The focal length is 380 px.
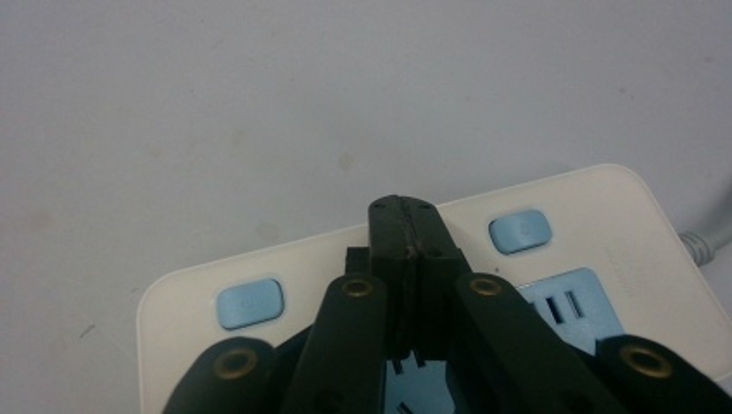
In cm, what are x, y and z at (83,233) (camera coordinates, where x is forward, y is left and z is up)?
(14.5, 11.0, -1.1)

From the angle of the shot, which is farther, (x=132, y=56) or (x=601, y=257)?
(x=132, y=56)

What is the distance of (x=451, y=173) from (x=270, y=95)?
0.090 metres

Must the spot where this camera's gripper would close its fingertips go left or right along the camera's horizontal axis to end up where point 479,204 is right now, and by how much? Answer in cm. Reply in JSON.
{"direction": "right", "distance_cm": 2.9}

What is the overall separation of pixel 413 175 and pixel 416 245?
83 mm

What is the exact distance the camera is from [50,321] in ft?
0.434

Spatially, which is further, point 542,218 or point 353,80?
point 353,80

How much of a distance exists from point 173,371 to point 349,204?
83mm

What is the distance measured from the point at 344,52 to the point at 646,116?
0.484 ft

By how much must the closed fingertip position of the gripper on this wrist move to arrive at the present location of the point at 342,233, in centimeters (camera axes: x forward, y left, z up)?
(0.5, 1.6, -0.2)

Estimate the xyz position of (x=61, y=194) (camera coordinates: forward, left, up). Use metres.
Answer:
(0.151, 0.124, 0.005)

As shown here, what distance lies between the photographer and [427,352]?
7.9 centimetres

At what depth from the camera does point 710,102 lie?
18.0 centimetres

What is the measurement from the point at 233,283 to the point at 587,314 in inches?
4.13

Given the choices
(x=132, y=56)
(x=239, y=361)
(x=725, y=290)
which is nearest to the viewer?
(x=239, y=361)

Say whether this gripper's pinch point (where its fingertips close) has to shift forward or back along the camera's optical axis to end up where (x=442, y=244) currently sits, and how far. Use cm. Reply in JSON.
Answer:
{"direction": "back", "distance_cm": 3.2}

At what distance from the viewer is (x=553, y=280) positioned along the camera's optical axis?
11.4cm

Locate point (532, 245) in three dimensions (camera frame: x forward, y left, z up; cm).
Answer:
(11.7, -5.2, -1.2)

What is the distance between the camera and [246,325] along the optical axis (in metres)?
0.105

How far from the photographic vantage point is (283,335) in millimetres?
105

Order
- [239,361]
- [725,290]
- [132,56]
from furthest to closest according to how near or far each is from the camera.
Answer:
[132,56], [725,290], [239,361]

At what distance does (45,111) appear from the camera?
0.546 feet

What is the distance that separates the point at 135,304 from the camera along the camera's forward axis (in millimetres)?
136

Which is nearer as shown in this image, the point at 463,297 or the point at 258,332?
the point at 463,297

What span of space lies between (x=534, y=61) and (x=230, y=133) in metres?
0.151

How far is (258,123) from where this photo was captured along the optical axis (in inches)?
6.60

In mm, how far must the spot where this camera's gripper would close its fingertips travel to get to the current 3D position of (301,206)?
54
